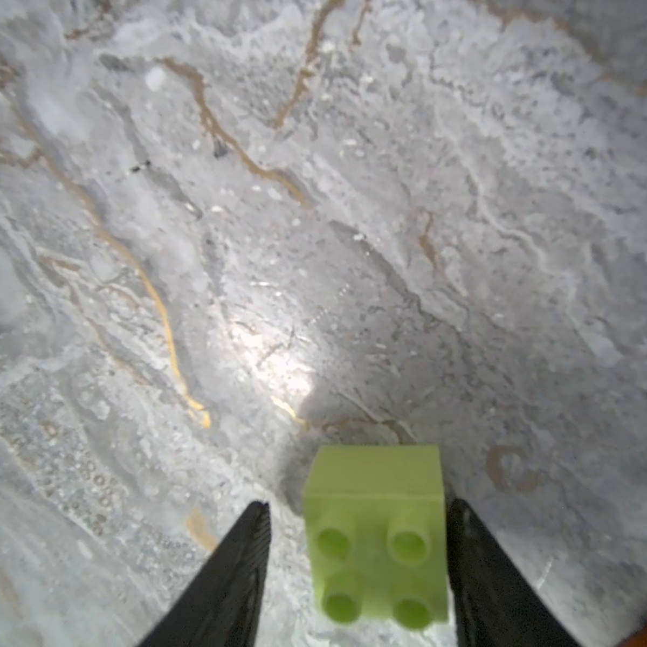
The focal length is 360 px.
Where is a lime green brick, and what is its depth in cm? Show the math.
Location: (373, 490)
Edge pixels: (307, 539), (445, 535)
Apparent span = √((445 - 307)² + (539 - 535)²) = 138 px
Physical span ≈ 3.0 cm
Distance = focal length × physical span / apparent span = 360 × 3.0 / 138 = 7.8 cm
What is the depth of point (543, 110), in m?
0.07
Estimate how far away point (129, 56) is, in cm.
8.2
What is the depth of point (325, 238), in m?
0.08
